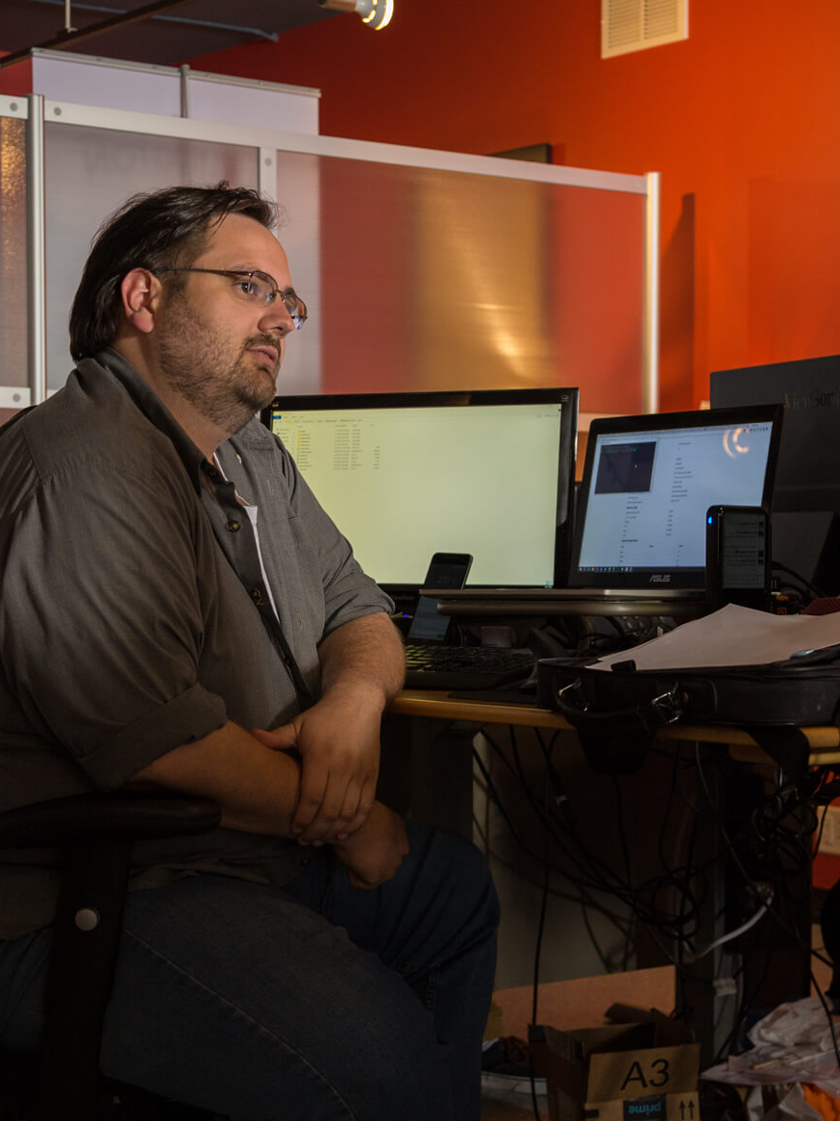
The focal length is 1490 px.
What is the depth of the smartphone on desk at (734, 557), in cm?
212.1
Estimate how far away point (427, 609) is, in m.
2.545
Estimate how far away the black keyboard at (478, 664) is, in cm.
203.3
